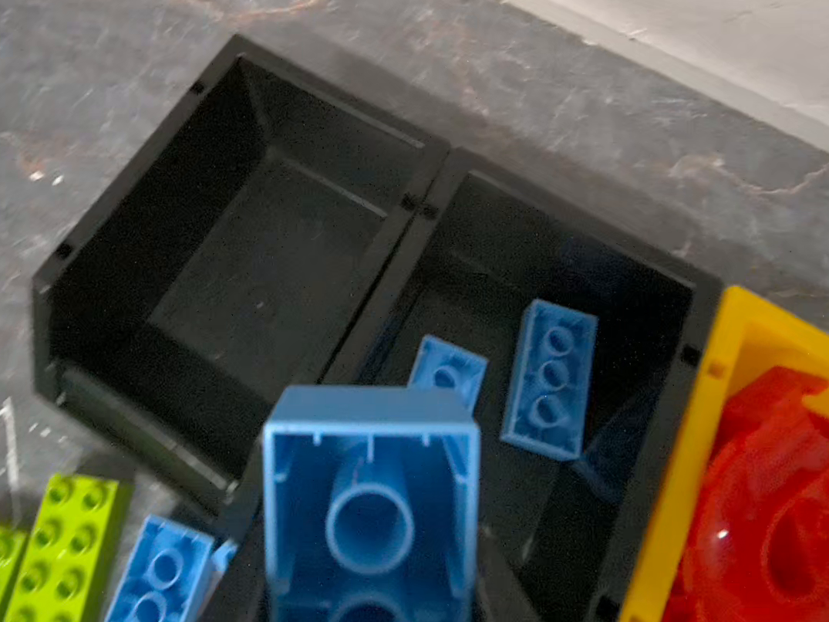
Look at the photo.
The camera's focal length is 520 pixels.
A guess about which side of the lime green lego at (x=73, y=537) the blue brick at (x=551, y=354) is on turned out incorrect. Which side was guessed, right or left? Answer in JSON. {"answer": "left"}
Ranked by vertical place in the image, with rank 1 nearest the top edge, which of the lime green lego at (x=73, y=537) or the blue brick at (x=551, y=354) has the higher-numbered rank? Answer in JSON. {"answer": "the lime green lego"}
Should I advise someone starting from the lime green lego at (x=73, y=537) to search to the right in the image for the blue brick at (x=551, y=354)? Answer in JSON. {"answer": "yes"}
